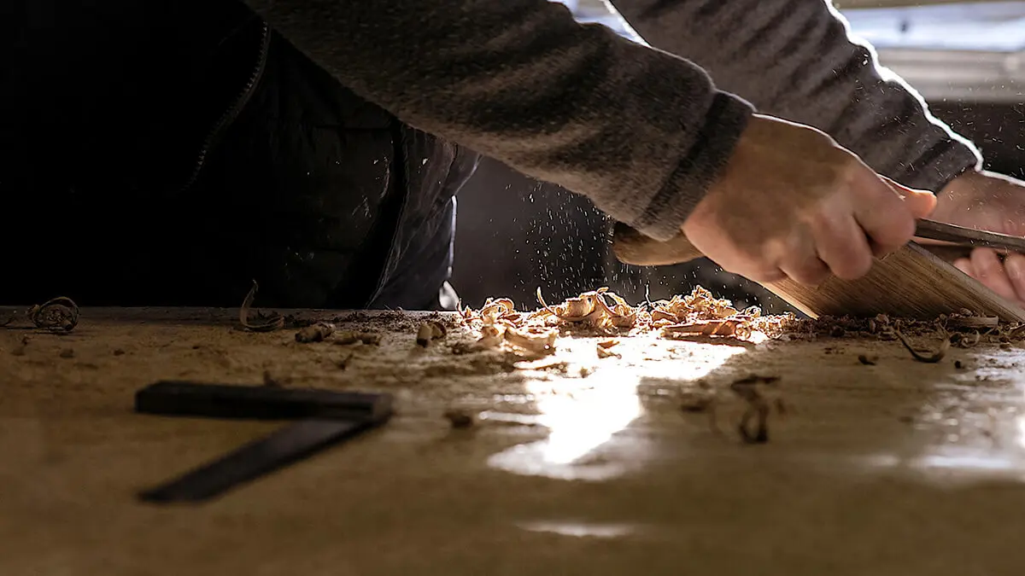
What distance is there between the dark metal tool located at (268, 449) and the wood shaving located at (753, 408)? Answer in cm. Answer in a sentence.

A string stretched from the dark metal tool located at (268, 449) to the wood shaving located at (753, 408) would measure 22.9 centimetres.

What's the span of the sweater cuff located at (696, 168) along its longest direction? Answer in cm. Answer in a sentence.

Physically, the sweater cuff located at (696, 168) is about 9.5 centimetres in length.

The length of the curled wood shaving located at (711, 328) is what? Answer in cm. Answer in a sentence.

In the real world, the longest dimension of the curled wood shaving located at (711, 328) is about 6.0 centimetres.

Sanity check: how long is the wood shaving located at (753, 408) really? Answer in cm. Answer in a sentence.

The longest measurement of the wood shaving located at (753, 408) is around 3.3 centimetres.

